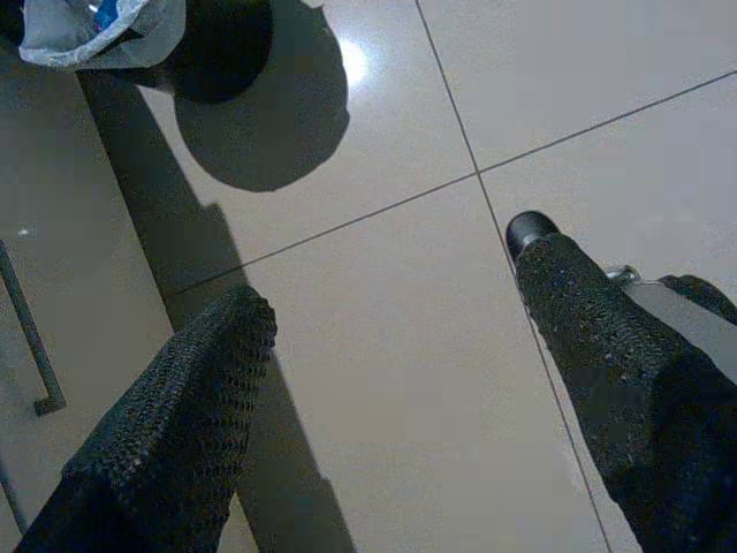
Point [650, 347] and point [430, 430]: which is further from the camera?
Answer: point [430, 430]
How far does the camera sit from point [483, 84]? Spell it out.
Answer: six hundred seventeen millimetres
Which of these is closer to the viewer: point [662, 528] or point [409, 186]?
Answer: point [662, 528]
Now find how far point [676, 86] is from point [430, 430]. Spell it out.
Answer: five hundred fifty-seven millimetres
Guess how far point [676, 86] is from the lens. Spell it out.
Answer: five hundred seventy millimetres
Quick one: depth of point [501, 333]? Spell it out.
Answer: six hundred fifty-four millimetres
